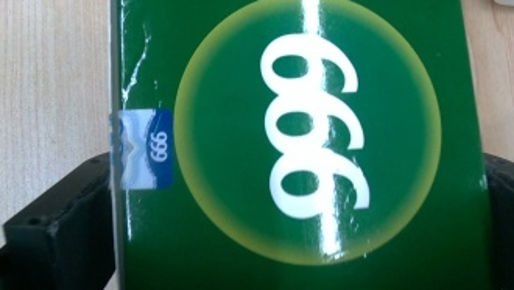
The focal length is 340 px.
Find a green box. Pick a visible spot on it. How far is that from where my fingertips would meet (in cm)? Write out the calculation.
Where the fingertips would meet: pixel (290, 169), depth: about 11.2 cm
Green box: pixel (304, 223), depth: about 6.5 cm
Ahead = object depth - fingertip depth = 6.5 - 11.2 = -4.7 cm
Right of the fingertips: about -0.1 cm
Down from the fingertips: about 0.7 cm
Total distance = sqrt(ahead^2 + right^2 + down^2) = sqrt((-4.7)^2 + (-0.1)^2 + 0.7^2) = 4.8 cm
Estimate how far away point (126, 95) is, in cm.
6.5
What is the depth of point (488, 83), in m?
0.16
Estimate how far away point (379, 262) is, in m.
0.07
